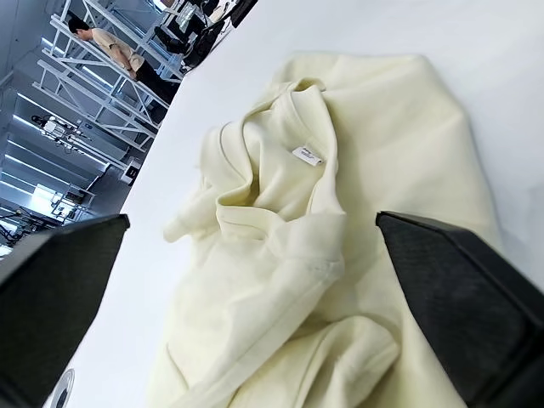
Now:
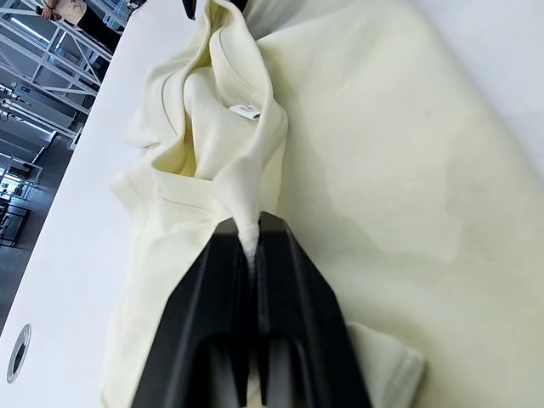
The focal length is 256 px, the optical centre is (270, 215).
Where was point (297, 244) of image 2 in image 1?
on the gripper
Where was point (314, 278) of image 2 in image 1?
on the gripper
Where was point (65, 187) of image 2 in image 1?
hidden
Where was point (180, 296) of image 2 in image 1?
on the gripper
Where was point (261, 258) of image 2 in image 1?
on the gripper
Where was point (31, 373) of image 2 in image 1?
out of view
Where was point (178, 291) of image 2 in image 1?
on the gripper
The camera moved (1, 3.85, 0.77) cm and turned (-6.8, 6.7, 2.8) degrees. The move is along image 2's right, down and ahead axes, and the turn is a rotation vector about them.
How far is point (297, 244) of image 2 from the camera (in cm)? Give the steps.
Match in image 1: it moves with the camera, so can't triangulate
Estimated depth ≈ 6.6 cm
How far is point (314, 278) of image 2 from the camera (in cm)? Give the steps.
Match in image 1: it moves with the camera, so can't triangulate
Estimated depth ≈ 6.1 cm
